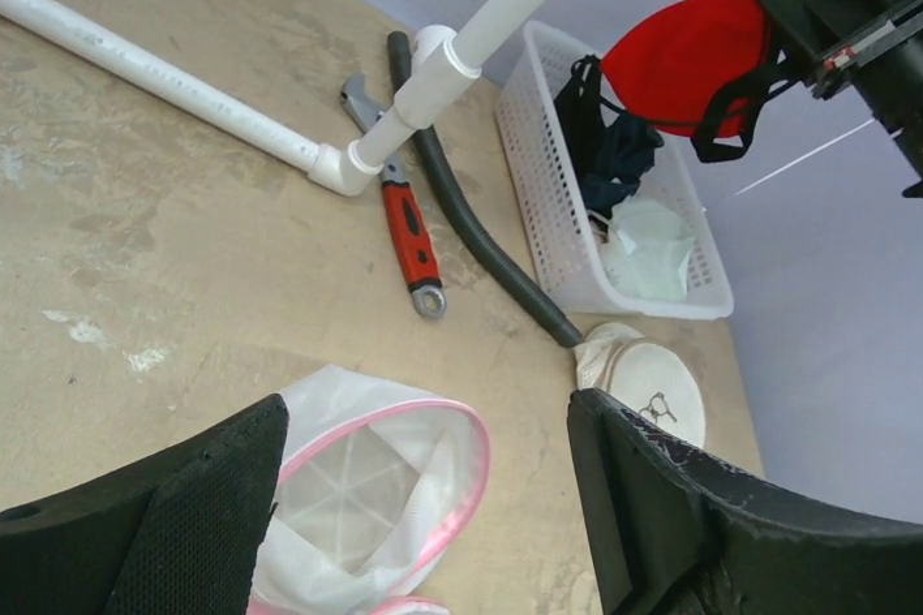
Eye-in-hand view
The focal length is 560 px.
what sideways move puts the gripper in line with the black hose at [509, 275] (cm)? Right: 5.1 cm.
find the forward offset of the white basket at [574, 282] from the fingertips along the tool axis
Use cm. 31.0 cm.
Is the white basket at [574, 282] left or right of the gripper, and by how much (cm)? Right: 11.5 cm.
